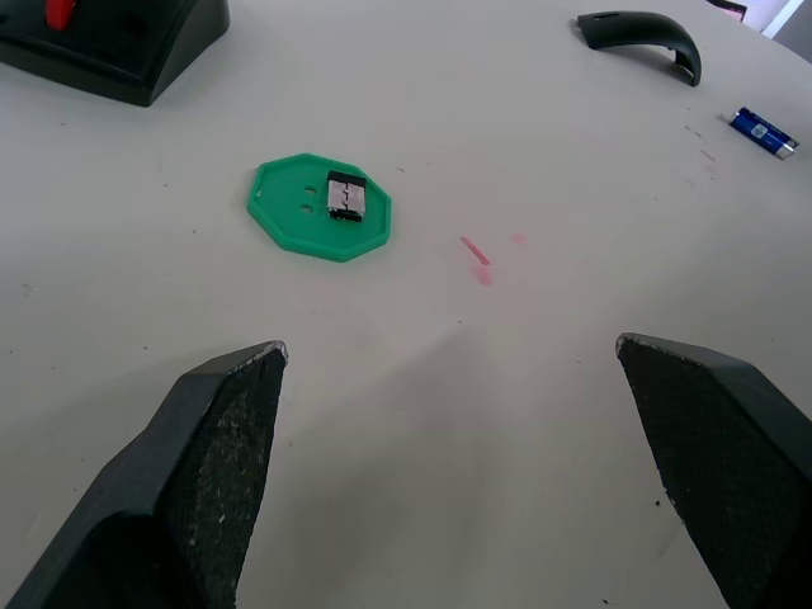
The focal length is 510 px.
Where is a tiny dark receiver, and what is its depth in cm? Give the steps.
Position in the image: (345, 196)
Edge pixels: (327, 196), (364, 196)
Apparent size = 364 - 327 = 37 px
Physical size: about 1.2 cm
Distance from the camera = focal length * physical size / apparent size = 510 * 1.2 / 37 = 16.5 cm
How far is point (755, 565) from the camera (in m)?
0.064
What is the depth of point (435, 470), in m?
0.116
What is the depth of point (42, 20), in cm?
16.0
